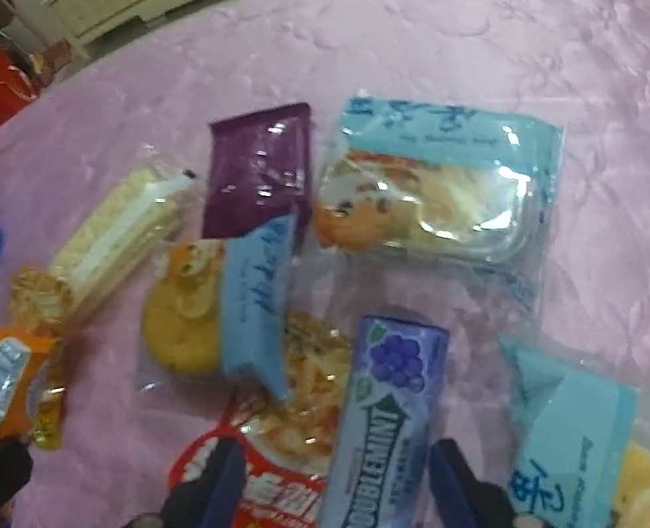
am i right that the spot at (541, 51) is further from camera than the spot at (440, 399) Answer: yes
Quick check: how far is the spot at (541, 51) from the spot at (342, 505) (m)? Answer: 0.234
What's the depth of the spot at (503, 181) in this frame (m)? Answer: 0.111
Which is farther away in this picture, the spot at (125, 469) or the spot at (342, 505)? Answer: spot at (125, 469)
